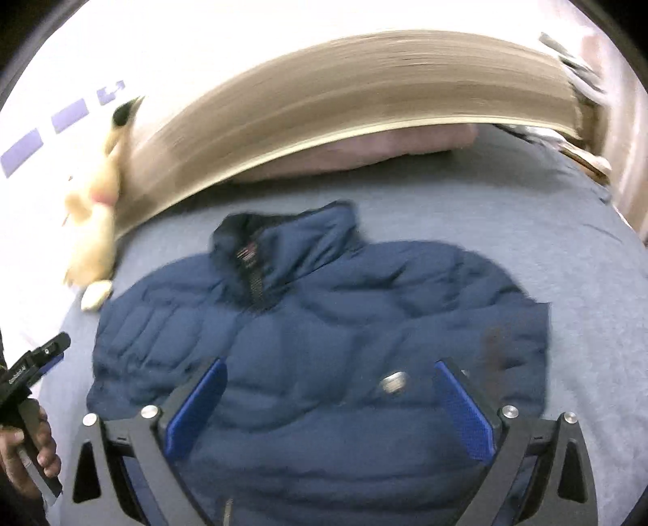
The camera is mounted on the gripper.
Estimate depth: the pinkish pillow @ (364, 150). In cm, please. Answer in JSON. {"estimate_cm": 41.4}
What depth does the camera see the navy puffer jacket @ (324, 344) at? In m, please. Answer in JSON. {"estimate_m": 0.178}
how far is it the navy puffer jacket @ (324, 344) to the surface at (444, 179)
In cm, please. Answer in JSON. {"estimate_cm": 36.6}
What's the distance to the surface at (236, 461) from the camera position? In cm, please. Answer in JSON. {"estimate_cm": 13.1}
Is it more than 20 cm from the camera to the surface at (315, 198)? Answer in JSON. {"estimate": true}
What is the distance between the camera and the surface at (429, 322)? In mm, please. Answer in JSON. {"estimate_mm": 180}
